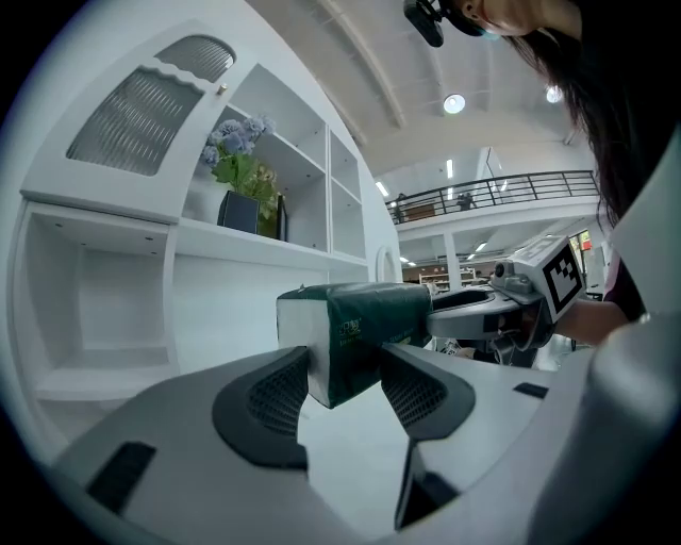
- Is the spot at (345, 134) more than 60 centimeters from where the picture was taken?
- Yes.
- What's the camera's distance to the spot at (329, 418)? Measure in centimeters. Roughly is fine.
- 39 centimeters or so.
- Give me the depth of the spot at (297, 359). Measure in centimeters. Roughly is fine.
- Around 10 centimeters.
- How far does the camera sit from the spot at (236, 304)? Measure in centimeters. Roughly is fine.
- 46 centimeters or so.
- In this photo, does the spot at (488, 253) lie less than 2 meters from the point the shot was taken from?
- No.
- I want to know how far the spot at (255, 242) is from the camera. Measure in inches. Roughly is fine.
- Estimated at 12 inches.
